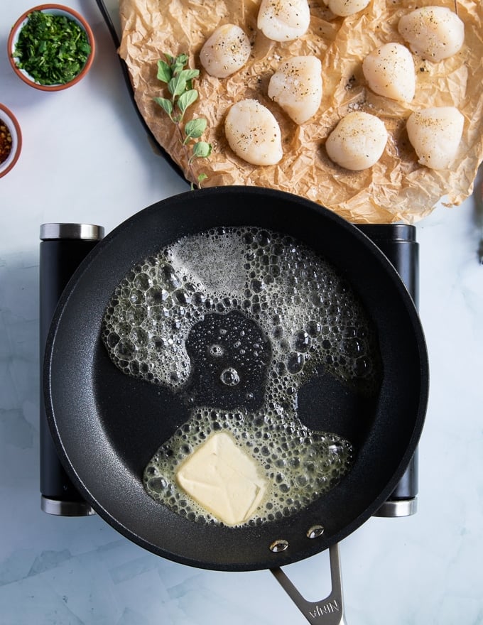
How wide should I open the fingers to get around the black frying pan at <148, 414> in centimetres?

27.1 centimetres

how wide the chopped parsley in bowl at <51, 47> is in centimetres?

6.5 centimetres

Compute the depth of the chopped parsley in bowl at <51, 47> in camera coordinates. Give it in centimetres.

71.8 centimetres

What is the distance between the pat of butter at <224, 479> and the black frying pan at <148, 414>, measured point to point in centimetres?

7.2 centimetres

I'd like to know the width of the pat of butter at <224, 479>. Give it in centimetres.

5.1 centimetres

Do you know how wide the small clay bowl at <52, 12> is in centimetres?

6.6 centimetres

